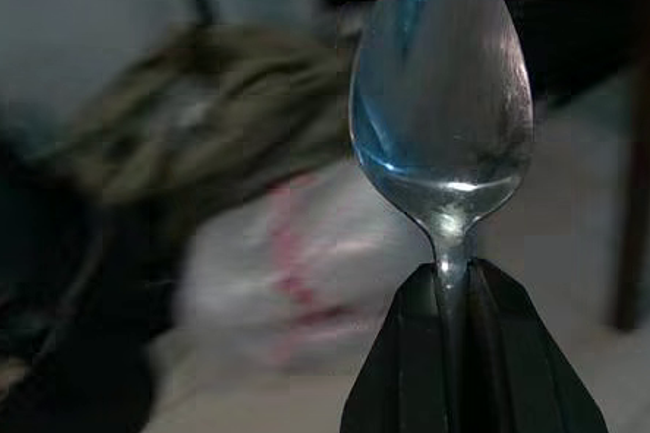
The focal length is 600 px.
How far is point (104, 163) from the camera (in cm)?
103.5
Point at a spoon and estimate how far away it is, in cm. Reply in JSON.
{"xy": [441, 97], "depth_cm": 12.1}
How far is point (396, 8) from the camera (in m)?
0.125
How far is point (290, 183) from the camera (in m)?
1.077
